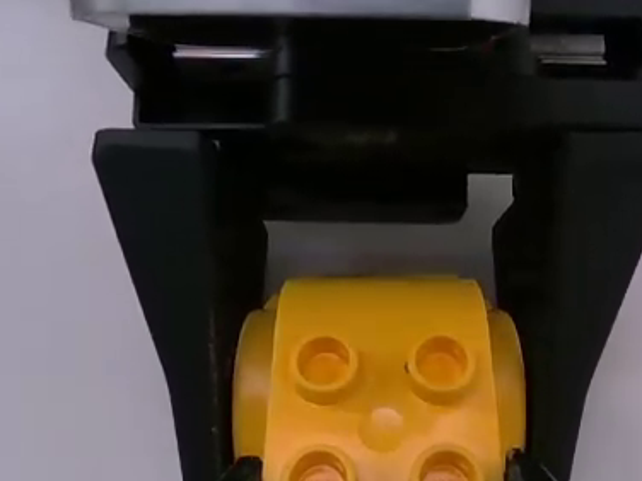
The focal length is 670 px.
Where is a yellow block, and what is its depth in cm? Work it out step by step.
Pixel: (378, 408)
Endpoints: (265, 463), (502, 463)
Span in the image = 502 - 265 = 237 px
Actual span ≈ 3.2 cm
Distance = focal length * actual span / span in the image = 670 * 3.2 / 237 = 9.0 cm
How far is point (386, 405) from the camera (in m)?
0.093
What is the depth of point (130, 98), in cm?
21.6
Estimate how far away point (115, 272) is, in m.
0.176
